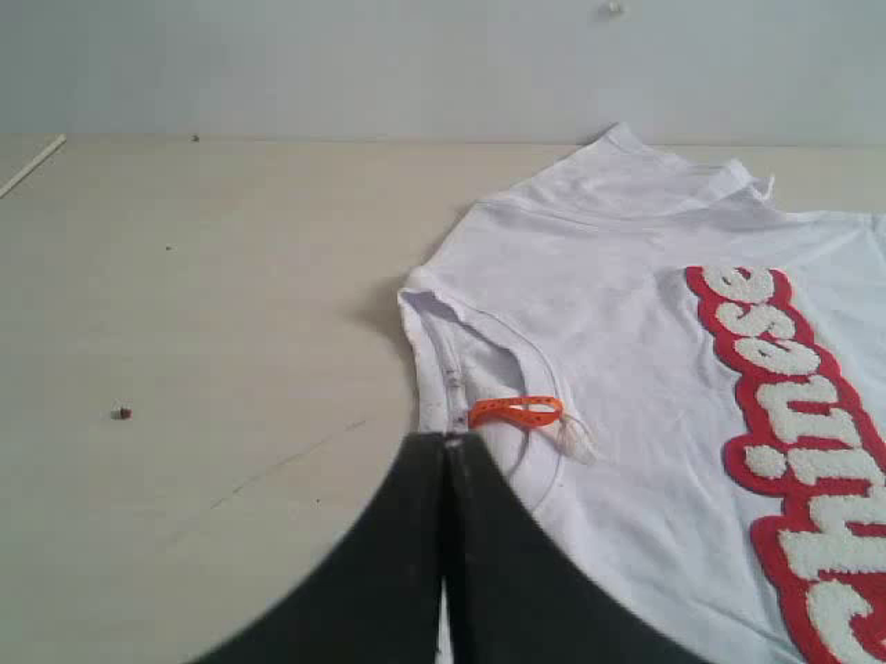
Question: How much more must the gripper move forward for its fingers to be level with the orange tag at (515, 412), in mm? Roughly is fine. Return JSON.
Answer: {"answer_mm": 213}

Question: Does reaching the orange tag at (515, 412) mean moving the hand left or right? Return JSON.
Answer: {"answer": "right"}

